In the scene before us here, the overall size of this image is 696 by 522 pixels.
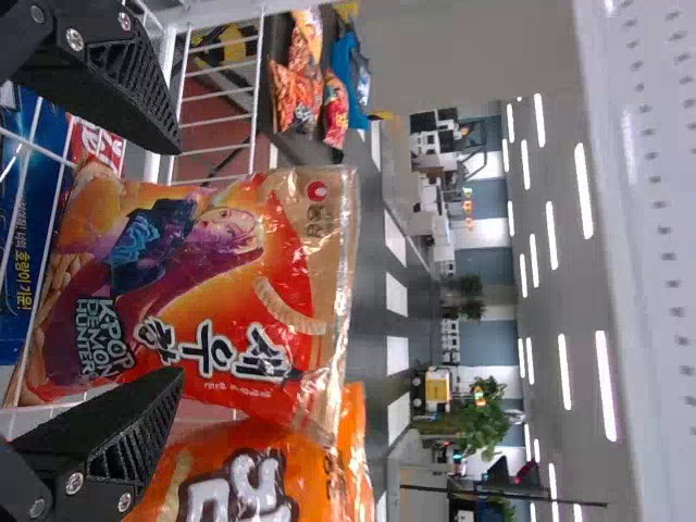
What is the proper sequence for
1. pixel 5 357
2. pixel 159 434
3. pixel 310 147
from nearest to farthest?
pixel 159 434, pixel 5 357, pixel 310 147

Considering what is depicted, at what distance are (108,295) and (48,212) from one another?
11.7 centimetres

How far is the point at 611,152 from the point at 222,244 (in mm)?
244

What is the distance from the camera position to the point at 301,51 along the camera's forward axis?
3.767ft

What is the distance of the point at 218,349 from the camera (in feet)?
0.750

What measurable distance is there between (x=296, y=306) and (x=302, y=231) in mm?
47

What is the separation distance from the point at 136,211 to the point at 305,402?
15.2 centimetres

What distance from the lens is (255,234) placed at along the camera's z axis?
0.813ft

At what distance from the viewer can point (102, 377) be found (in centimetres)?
24.6

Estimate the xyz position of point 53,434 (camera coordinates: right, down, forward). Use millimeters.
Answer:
(-76, 45, 107)

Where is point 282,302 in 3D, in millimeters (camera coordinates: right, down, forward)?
(-38, 24, 234)

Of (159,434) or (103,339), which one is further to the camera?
(103,339)

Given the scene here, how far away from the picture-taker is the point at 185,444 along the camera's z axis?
256 millimetres

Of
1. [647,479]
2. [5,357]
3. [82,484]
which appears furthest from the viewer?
[5,357]

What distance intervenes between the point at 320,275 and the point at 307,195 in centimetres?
5.6

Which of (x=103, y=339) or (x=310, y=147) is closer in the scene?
(x=103, y=339)

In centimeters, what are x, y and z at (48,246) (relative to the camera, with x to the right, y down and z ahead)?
(-21.4, -0.9, 29.8)

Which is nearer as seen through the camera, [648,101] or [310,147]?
[648,101]

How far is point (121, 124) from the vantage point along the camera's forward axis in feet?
0.471

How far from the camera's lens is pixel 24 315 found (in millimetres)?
294

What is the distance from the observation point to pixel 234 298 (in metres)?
0.232

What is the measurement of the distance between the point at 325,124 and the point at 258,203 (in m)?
1.151

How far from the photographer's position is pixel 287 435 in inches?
9.73
